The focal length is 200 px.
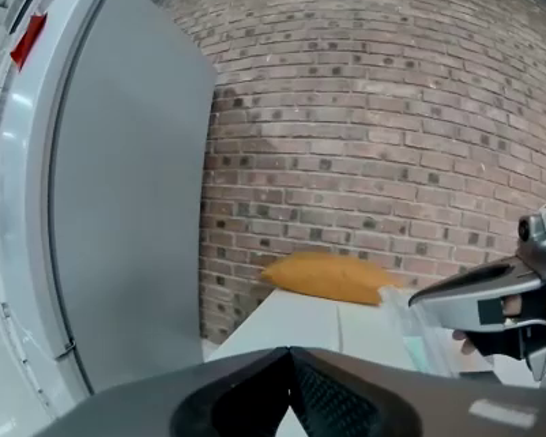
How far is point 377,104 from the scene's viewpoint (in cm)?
62.6

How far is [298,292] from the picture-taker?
0.560 meters

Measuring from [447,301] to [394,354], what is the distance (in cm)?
30.7

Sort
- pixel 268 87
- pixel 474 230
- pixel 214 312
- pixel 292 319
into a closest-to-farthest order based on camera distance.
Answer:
1. pixel 292 319
2. pixel 474 230
3. pixel 268 87
4. pixel 214 312

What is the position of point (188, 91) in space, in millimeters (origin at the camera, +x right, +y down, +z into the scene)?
(-270, -408, 601)

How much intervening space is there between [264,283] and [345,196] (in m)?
0.435

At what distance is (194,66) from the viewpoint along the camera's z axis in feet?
1.951

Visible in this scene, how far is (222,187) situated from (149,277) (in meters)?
0.422

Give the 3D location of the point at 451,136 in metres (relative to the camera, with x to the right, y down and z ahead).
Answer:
(0.600, -0.305, 0.551)

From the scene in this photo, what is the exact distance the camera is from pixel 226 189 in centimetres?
79.4

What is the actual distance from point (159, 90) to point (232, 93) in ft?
1.186

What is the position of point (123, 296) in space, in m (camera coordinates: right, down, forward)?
(-0.382, 0.183, 0.437)

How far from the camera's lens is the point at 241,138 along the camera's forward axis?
30.46 inches

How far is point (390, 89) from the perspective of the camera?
0.612 metres

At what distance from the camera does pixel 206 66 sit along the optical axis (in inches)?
25.68

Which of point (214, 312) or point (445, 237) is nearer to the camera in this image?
point (445, 237)

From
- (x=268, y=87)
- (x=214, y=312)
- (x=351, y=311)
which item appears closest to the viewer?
(x=351, y=311)

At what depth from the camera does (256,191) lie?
2.488 feet

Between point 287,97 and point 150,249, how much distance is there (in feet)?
2.249

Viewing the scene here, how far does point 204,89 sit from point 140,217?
1.637 ft

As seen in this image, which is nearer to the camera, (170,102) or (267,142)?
(170,102)

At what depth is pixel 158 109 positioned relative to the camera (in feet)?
1.657
